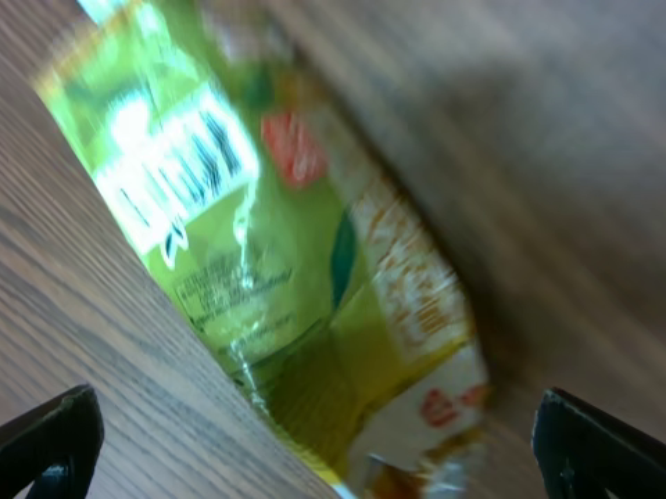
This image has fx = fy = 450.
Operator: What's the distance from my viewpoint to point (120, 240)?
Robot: 16.3 cm
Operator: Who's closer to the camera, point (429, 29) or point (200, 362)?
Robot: point (429, 29)
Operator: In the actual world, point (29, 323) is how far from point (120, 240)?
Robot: 6.7 cm
